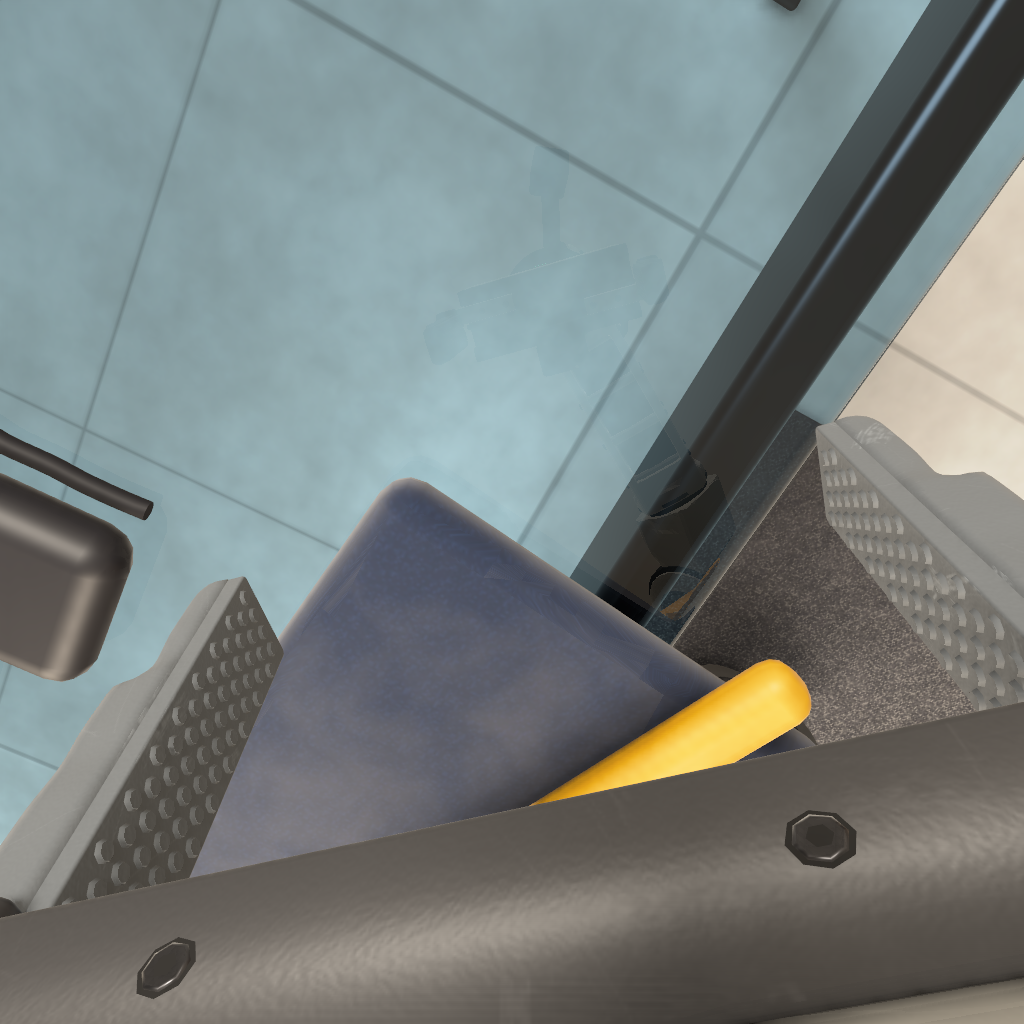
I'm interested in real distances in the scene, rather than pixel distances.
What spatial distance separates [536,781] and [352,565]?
0.394 ft

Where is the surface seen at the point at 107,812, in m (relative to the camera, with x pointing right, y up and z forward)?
(-0.053, -0.039, 0.102)

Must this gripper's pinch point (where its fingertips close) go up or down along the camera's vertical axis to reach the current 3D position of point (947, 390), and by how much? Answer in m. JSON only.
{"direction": "up", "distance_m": 0.162}

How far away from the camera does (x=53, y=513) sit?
0.971 feet

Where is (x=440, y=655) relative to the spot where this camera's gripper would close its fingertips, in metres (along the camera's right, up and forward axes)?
(-0.031, -0.049, 0.152)

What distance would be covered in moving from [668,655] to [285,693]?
0.153 meters

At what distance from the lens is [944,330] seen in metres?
0.972

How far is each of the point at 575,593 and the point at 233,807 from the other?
0.177 metres

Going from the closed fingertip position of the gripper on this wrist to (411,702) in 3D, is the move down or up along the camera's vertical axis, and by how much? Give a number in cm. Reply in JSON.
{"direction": "down", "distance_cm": 6.9}

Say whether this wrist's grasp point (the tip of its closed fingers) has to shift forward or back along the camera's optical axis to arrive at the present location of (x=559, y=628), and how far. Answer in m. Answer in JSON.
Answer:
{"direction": "forward", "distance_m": 0.145}

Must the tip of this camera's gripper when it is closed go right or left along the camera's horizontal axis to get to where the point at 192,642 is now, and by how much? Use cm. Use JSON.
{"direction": "left", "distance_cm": 5.9}

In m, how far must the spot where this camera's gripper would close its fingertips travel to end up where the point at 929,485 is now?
0.070

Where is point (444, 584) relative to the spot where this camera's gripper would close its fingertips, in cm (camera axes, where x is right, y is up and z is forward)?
(-2.9, -2.0, 14.0)

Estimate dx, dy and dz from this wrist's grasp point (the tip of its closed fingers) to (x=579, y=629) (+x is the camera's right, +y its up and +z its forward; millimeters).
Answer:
(22, -38, 146)

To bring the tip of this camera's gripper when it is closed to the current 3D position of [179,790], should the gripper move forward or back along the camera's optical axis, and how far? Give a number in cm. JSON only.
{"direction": "back", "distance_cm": 3.5}

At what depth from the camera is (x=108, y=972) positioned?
2.45 inches

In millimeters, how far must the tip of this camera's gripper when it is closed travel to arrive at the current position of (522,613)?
146

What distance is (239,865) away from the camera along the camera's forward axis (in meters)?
0.351

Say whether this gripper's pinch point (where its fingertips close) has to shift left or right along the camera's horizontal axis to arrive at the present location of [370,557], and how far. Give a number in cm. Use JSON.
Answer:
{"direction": "left", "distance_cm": 5.6}

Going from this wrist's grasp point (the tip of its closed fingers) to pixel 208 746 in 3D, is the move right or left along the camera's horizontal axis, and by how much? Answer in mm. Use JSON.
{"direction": "left", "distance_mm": 53}
